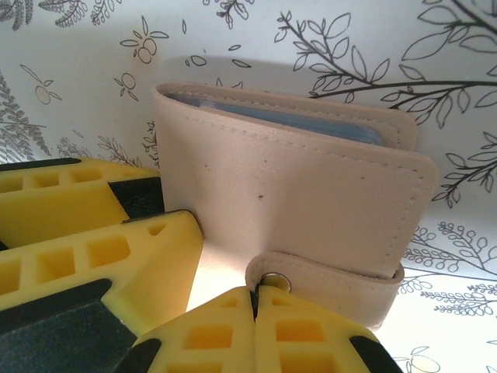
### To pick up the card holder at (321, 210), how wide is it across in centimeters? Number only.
7.4

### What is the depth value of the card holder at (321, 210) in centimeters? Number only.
7.7

